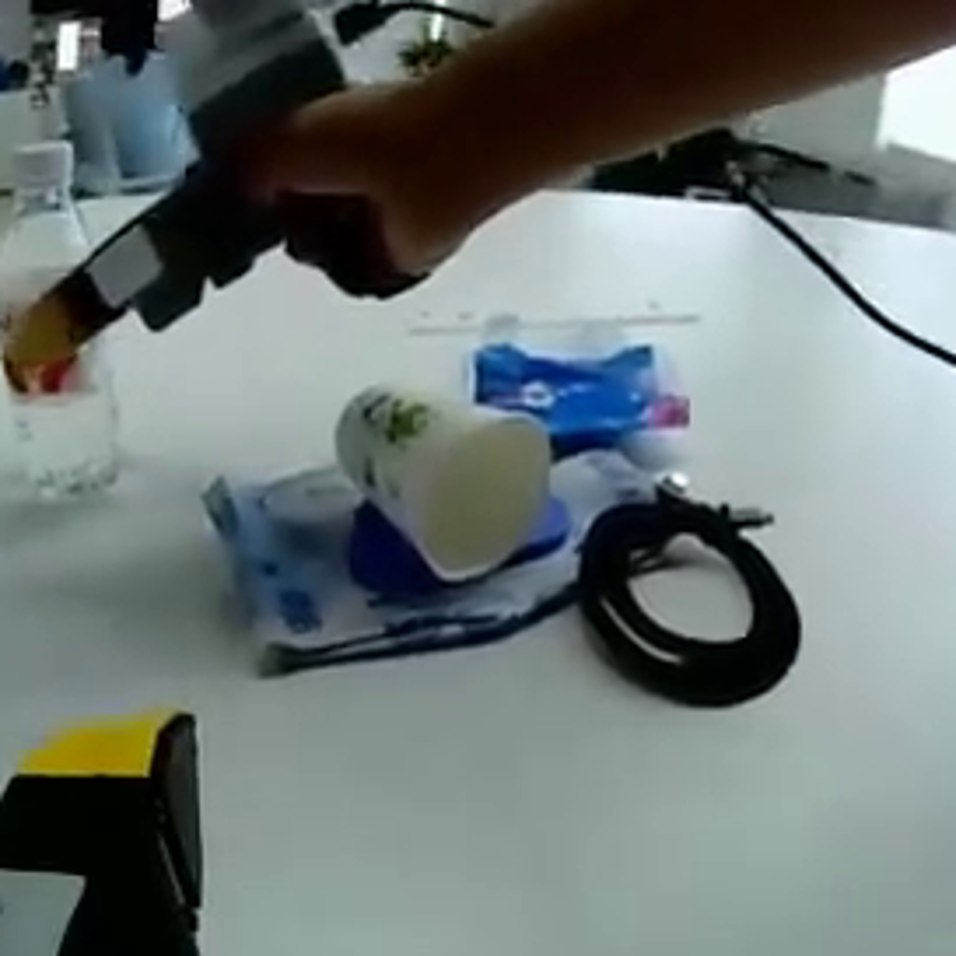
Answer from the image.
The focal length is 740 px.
Say the depth of the blue packet. Round it. Don't use digits.
Thirty centimetres.
What's the tipped white cup's width? Round it. Don't use digits.
Nine centimetres.
Work out how far the big white table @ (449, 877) is from the camera's viewpoint. Round it. Don't use digits.
Nineteen centimetres.
